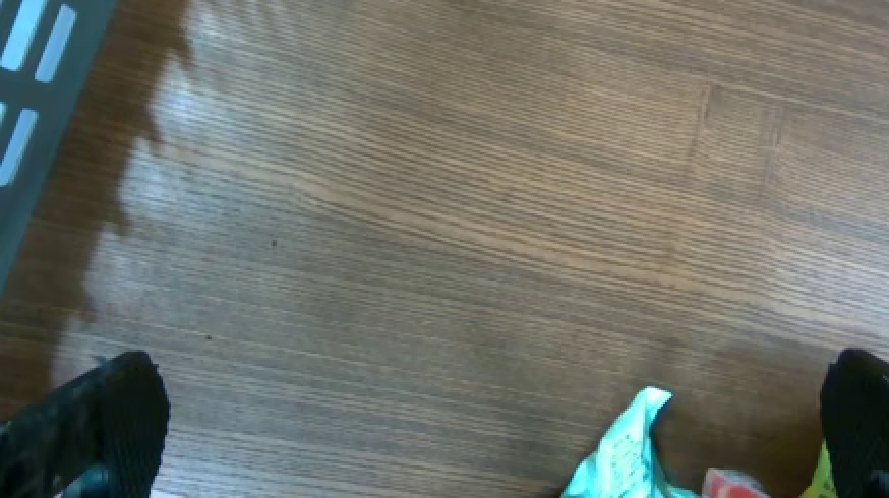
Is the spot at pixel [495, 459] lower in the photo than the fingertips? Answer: Yes
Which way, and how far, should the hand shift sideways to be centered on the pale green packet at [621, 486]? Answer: Right by 1.9 inches
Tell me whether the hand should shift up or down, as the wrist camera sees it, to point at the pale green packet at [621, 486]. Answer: Down
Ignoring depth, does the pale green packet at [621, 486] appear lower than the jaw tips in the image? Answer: Yes
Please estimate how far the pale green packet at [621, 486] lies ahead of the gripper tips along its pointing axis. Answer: 3.9 inches
